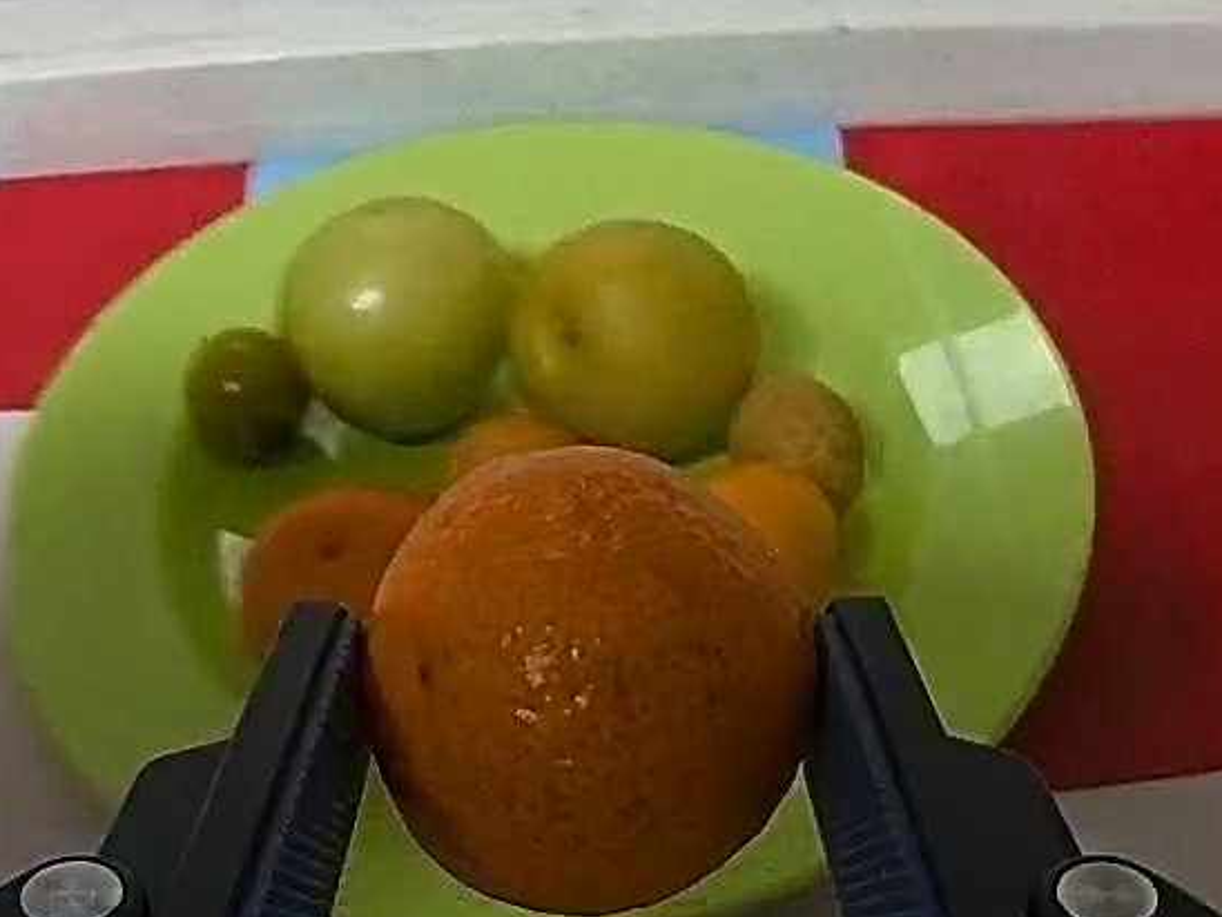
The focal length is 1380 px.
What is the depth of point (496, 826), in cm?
10.1
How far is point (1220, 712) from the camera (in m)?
0.224
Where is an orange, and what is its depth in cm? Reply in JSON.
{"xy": [583, 636], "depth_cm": 10.0}
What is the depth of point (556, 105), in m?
0.360
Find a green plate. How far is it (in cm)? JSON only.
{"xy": [980, 516], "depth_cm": 24.8}
